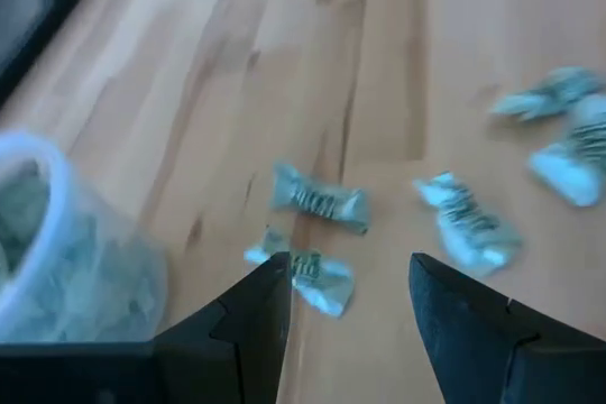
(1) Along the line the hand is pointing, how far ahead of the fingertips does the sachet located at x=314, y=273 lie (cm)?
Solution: Roughly 5cm.
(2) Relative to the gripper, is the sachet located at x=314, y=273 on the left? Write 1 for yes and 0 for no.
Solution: 1
